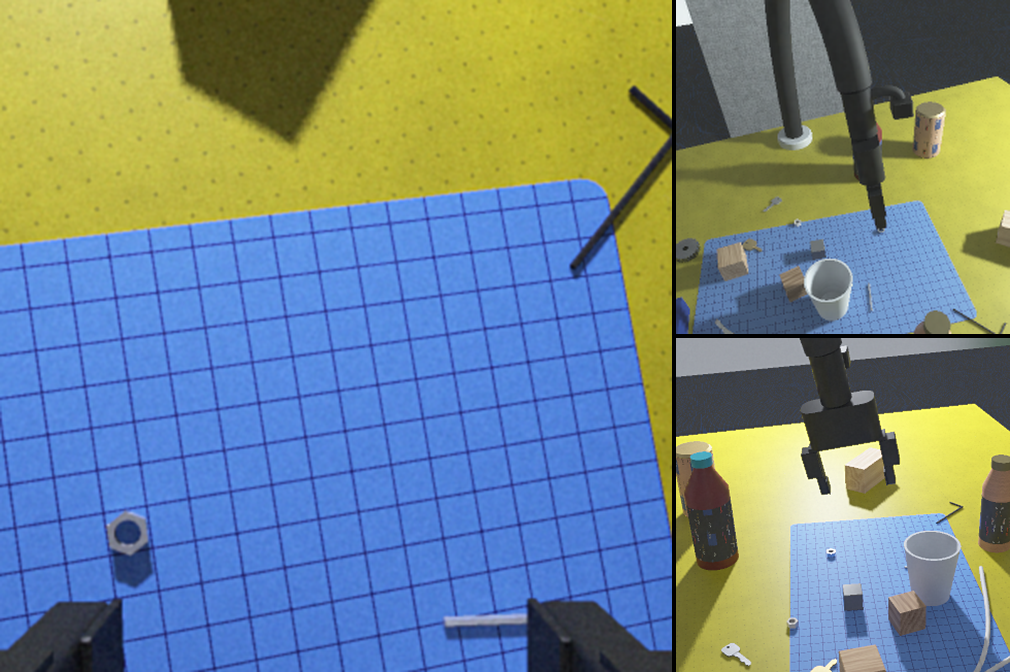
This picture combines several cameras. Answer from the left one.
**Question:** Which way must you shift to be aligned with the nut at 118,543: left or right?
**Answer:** Left.

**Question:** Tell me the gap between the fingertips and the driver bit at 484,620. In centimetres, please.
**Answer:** 14.5 centimetres.

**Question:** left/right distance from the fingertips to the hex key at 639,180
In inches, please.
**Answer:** Right by 4.9 inches.

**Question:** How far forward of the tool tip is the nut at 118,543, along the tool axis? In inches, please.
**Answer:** 4.1 inches.

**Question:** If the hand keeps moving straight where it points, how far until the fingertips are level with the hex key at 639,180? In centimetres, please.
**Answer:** 16.1 centimetres.

